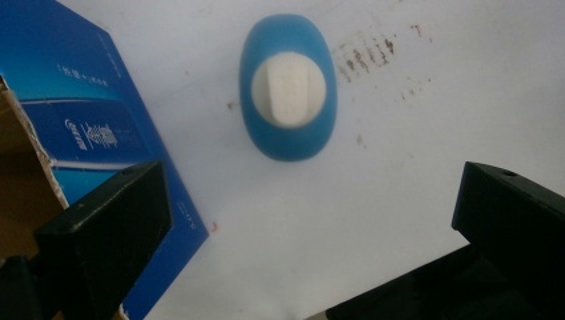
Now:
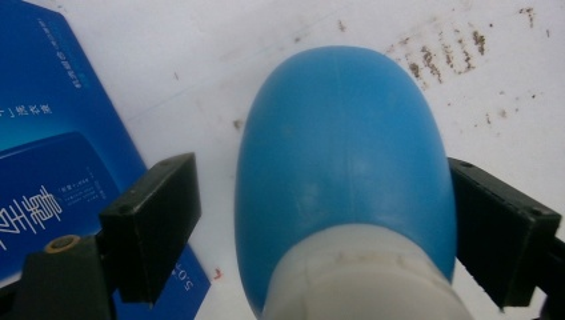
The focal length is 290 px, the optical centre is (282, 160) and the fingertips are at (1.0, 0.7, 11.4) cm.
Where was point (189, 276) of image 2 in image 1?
[193, 220]
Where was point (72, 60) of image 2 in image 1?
[116, 60]
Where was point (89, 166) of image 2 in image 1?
[130, 123]
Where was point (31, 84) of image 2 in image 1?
[96, 67]
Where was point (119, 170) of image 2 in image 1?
[146, 133]
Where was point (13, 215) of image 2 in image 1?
[95, 132]
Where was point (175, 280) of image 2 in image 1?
[183, 219]
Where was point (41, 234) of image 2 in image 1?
[107, 149]
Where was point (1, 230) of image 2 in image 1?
[90, 137]
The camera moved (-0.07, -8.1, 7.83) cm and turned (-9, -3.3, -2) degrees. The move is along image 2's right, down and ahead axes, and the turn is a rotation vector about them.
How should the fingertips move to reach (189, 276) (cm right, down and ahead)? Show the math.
Same point in image 1: (193, 220)
Lens distortion: small
With the camera's turn undone = (193, 220) rotated by (9, 3.3, 2) degrees = (211, 170)
Disparity in y = 170 - 276 = -106 px
Pixels from centre = 170 - 160 = 10 px
Depth = (focal length * move down - pixels from centre * move ahead) / disparity = (290 * (-8.1) - 10 * 7.83) / (-106) = (-2349 - 78.3) / (-106) = -2427.3 / (-106) = 22.9 cm
Right of the camera = (x - centre x) * depth / focal length = (189 - 282) * 22.9 / 290 = -7.3 cm
Down from the camera = (y - centre y) * depth / focal length = (276 - 160) * 22.9 / 290 = 9.2 cm
From the fingertips = (right, down, depth) - fingertips = (-7.3, 9.2, 22.9) - (1.0, 0.7, 11.4) = (-8.3, 8.5, 11.5) cm
If I closed now, would that point be between the fingertips? no
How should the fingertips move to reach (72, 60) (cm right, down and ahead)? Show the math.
Same point in image 1: (116, 60)
Lens distortion: small
With the camera's turn undone = (116, 60) rotated by (9, 3.3, 2) degrees = (131, 4)
Disparity in x = 131 - 72 = 59 px
Pixels from centre = 131 - 282 = -151 px
Depth = (focal length * move right - pixels from centre * move ahead) / disparity = (290 * (-0.07) - (-151) * 7.83) / 59 = (-20.3 - (-1182.33)) / 59 = 1162.03 / 59 = 19.7 cm
Right of the camera = (x - centre x) * depth / focal length = (72 - 282) * 19.7 / 290 = -14.3 cm
Down from the camera = (y - centre y) * depth / focal length = (60 - 160) * 19.7 / 290 = -6.8 cm
From the fingertips = (right, down, depth) - fingertips = (-14.3, -6.8, 19.7) - (1.0, 0.7, 11.4) = (-15.3, -7.5, 8.3) cm
If I closed now, would that point be between the fingertips? no
